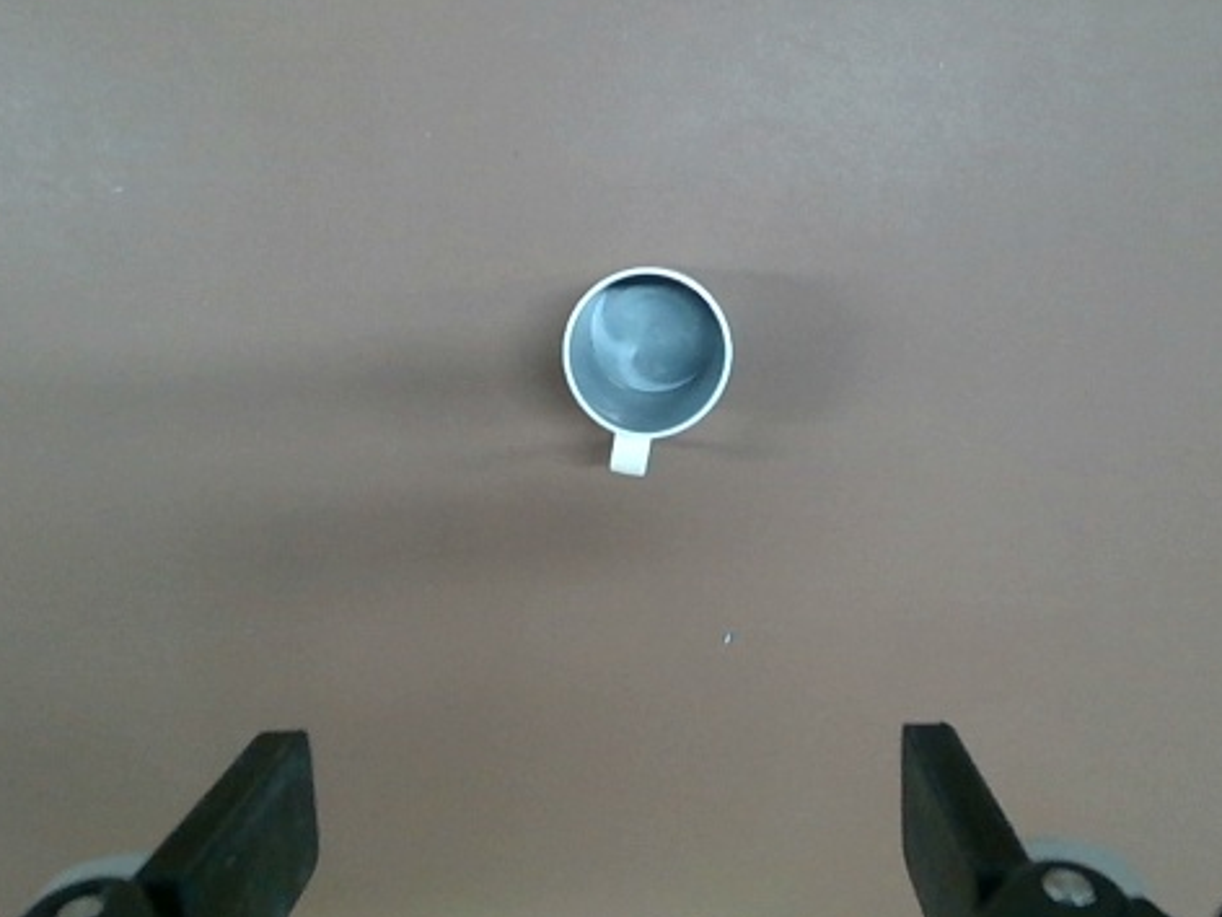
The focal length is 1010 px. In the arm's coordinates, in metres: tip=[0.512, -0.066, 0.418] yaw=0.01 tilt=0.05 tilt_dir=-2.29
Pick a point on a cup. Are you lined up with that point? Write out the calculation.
Cup: at (645, 345)
Where the gripper would land: (677, 367)
Offset right in the image: about -0.018 m
Offset up in the image: about 0.013 m
Image right, in the arm's axes = (cos(yaw), sin(yaw)) = (cos(0.01), sin(0.01)) = (1.000, 0.010)
Image up, in the arm's axes = (-sin(yaw), cos(yaw)) = (-0.010, 1.000)
Move = offset right * image right + offset up * image up = -0.018 * (1.000, 0.010) + 0.013 * (-0.010, 1.000) = (-0.018, 0.013) m
Target = tip + move = (0.512, -0.066) + (-0.018, 0.013) = (0.494, -0.053) m
Length of the move = sqrt((-0.018)^2 + 0.013^2) = 0.022 m
Lined up (within 0.02 m)? 0.022 >= 0.02, so no
